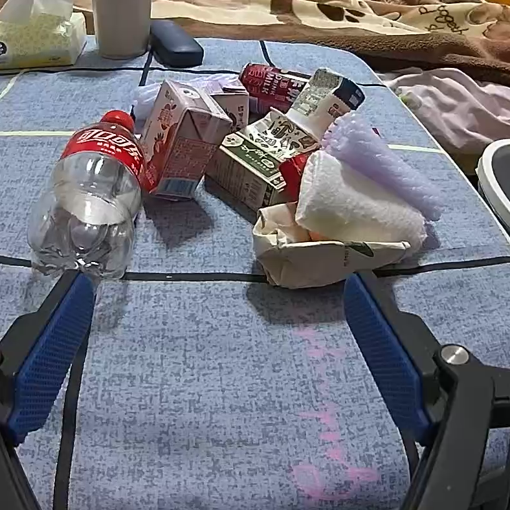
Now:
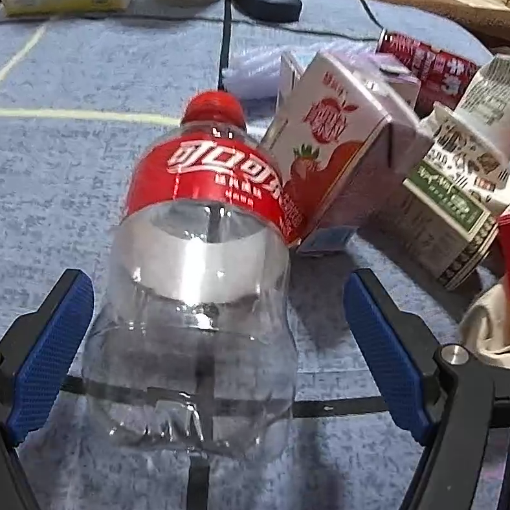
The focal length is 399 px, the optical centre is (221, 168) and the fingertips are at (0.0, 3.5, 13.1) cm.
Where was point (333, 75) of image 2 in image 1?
[168, 90]
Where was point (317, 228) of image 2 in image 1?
[163, 178]
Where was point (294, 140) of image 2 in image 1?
[154, 132]
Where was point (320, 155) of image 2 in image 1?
[163, 136]
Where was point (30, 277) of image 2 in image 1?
[6, 216]
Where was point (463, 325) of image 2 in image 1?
[255, 228]
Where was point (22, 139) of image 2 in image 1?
[3, 148]
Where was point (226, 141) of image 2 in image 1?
[109, 129]
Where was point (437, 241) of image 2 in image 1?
[251, 187]
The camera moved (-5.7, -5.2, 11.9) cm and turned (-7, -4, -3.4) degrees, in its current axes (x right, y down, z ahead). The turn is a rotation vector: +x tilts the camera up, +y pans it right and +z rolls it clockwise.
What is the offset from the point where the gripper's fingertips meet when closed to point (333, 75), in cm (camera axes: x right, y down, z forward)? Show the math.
In image 1: (168, 90)
Lens distortion: small
Corrected for the turn = (168, 90) rotated by (7, 4, 3.4) degrees = (201, 36)
Parallax in x = 201 - 333 = -132 px
Pixels from centre = 201 - 221 = -20 px
Depth = (focal length * move right - pixels from centre * move ahead) / parallax = (399 * (-5.7) - (-20) * 11.9) / (-132) = (-2274.3 - (-238)) / (-132) = -2036.3 / (-132) = 15.4 cm
Right of the camera: about 4.5 cm
Down from the camera: about -3.8 cm
From the fingertips = (right, down, depth) - fingertips = (4.5, -3.8, 15.4) - (0.0, 3.5, 13.1) = (4.5, -7.3, 2.3) cm
Would the fingertips close on that exact spot? no
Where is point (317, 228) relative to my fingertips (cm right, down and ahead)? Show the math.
In image 1: (163, 178)
Lens distortion: small
Corrected for the turn = (163, 178) rotated by (7, 4, 3.4) degrees = (192, 127)
Parallax in x = 192 - 317 = -125 px
Pixels from centre = 192 - 221 = -29 px
Depth = (focal length * move right - pixels from centre * move ahead) / parallax = (399 * (-5.7) - (-29) * 11.9) / (-125) = (-2274.3 - (-345.1)) / (-125) = -1929.2 / (-125) = 15.4 cm
Right of the camera = (x - centre x) * depth / focal length = (317 - 221) * 15.4 / 399 = 3.7 cm
Down from the camera = (y - centre y) * depth / focal length = (228 - 168) * 15.4 / 399 = 2.3 cm
From the fingertips = (right, down, depth) - fingertips = (3.7, 2.3, 15.4) - (0.0, 3.5, 13.1) = (3.7, -1.2, 2.3) cm
Would the fingertips close on that exact spot? no
